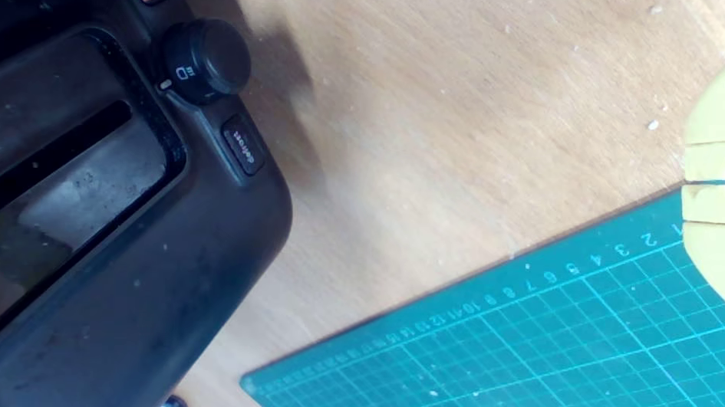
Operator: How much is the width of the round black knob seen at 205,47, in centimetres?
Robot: 4.0cm
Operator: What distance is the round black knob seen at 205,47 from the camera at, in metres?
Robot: 0.259m
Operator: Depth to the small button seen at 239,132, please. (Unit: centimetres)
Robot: 30.0cm
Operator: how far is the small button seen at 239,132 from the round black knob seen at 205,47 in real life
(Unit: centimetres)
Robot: 5.4cm
